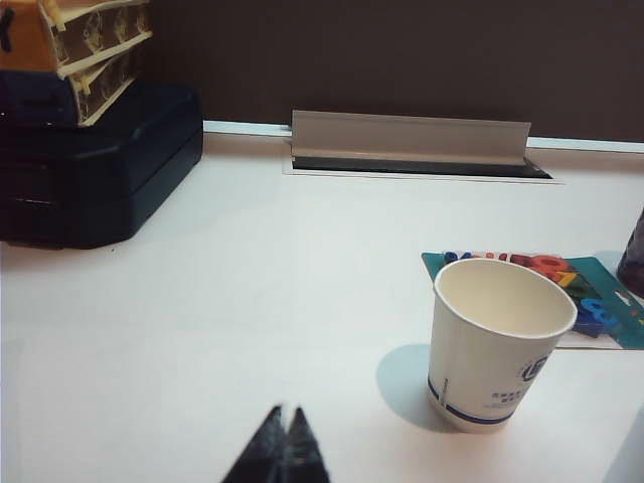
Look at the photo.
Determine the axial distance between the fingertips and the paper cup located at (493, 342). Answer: 11.3 cm ahead.
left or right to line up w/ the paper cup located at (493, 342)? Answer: Right, that's it.
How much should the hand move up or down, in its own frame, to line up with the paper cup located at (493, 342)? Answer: Shift 7.6 cm down.
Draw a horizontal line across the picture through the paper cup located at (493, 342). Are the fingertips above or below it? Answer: In the picture, the fingertips are below the paper cup located at (493, 342).
